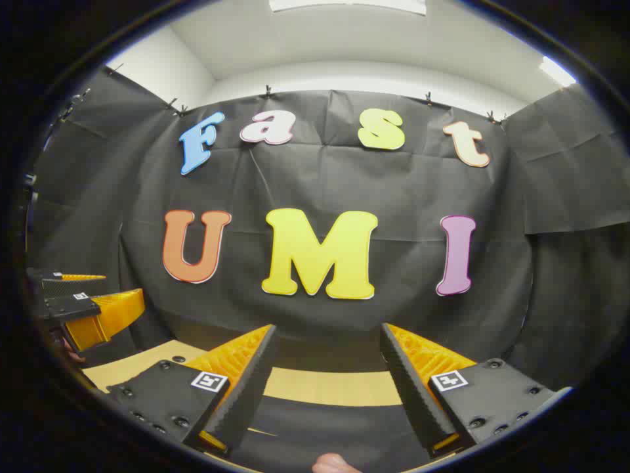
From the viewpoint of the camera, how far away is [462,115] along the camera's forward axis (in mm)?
791

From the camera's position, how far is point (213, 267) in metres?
0.656

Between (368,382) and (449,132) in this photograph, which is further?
(449,132)

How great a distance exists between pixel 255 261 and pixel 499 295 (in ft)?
3.174

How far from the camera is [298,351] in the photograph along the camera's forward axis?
24.35 inches

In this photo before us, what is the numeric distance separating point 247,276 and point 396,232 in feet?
1.694

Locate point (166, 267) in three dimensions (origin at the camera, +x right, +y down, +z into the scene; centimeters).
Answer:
(-57.4, 12.7, 66.0)

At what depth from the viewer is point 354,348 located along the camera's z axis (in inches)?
23.63

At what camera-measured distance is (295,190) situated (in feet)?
2.337

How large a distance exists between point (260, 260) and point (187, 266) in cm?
29.1

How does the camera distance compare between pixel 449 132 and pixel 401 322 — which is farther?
pixel 449 132

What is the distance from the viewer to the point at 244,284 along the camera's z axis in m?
0.645

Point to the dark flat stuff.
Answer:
(333, 426)

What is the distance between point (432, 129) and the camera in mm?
785

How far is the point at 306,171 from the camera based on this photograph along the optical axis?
73.2 centimetres

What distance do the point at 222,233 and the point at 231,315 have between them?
31.4cm

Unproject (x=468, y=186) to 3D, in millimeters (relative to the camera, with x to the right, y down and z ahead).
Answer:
(633, -244, 685)
